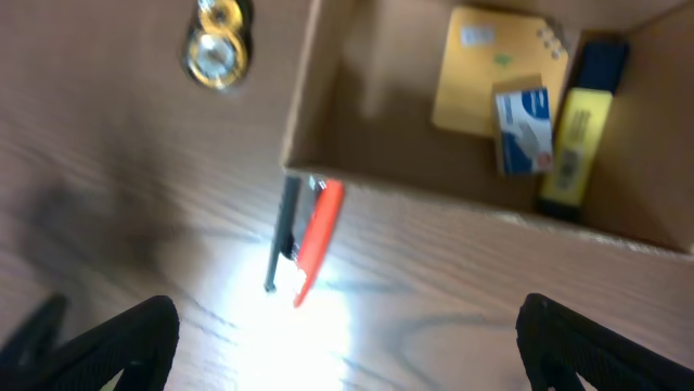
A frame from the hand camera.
### If the right side of the image is trimmed away right up to the gripper, is the tan spiral notepad at x=504, y=48 removed?
yes

### If the next step is grabbing the tan spiral notepad at x=504, y=48, which way, right or left in the camera image, should the gripper head?
right

